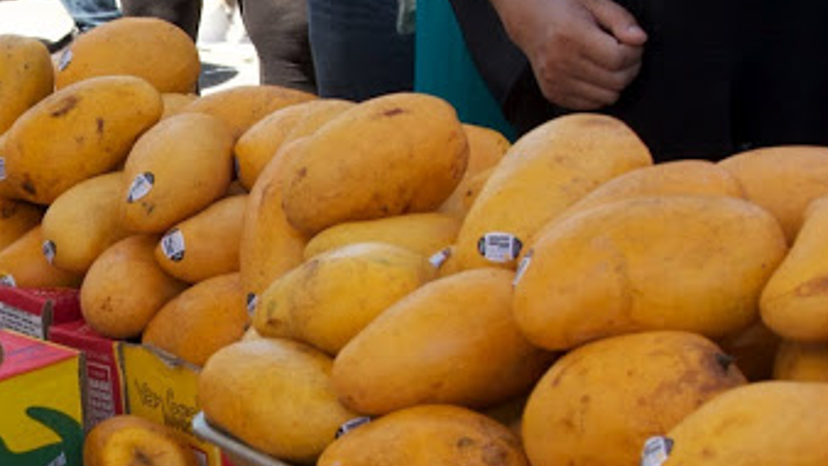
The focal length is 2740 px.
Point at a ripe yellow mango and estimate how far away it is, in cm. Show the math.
Pixel: (647, 271)
Endpoints: (513, 297), (785, 244)
Size in pixels = √((785 - 513)² + (297 - 244)²) = 277 px
Real size ≈ 14.6 cm
Depth = focal length · real size / size in pixels = 2740 · 14.6 / 277 = 144.4 cm
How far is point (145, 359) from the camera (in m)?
1.81
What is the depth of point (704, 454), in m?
1.36
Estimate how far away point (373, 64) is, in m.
2.90
